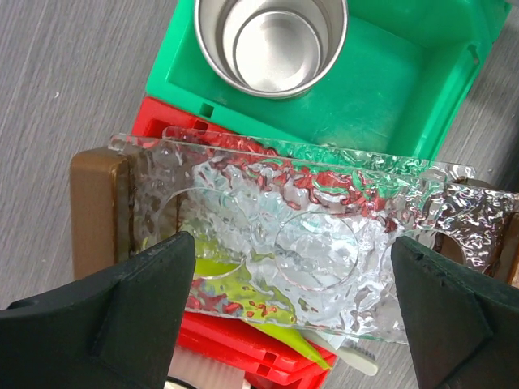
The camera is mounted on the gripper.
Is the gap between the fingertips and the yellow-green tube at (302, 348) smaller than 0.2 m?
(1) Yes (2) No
1
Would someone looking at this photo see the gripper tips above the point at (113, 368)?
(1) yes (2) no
1
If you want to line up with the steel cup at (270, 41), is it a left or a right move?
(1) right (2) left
2
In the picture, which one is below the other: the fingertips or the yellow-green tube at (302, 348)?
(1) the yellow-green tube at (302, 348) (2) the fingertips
1
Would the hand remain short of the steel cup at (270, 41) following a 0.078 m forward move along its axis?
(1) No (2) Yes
2
